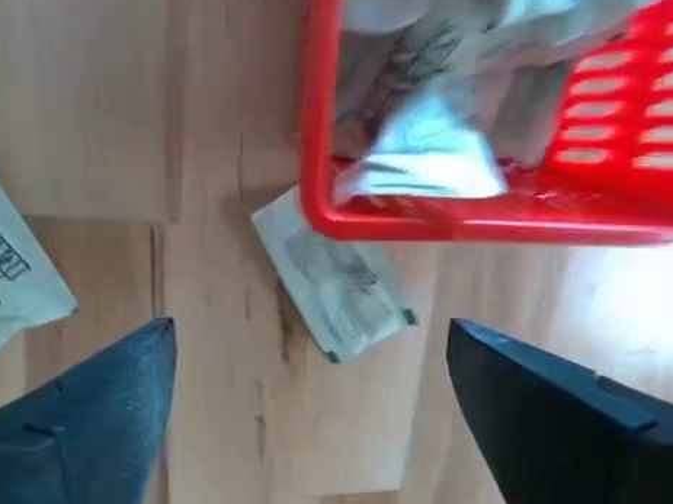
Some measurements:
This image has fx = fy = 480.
Measured left/right from the fingertips, the red basket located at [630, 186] sits 91 mm right.
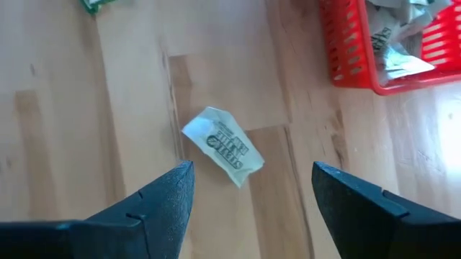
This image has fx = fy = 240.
Measured left/right from the fingertips, the red basket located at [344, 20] sits 65 mm right.
